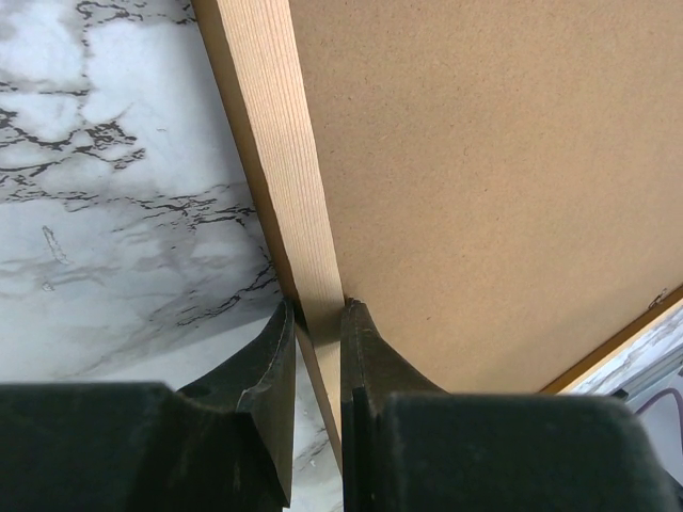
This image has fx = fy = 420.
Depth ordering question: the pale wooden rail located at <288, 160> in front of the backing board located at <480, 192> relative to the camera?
Yes.
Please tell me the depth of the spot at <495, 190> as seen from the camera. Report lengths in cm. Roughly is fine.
Roughly 17 cm.
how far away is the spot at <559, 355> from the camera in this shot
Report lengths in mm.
Roughly 303 mm.
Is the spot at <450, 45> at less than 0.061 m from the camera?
No.
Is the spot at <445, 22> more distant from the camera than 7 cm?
Yes.
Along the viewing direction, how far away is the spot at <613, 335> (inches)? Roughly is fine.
Roughly 14 in.
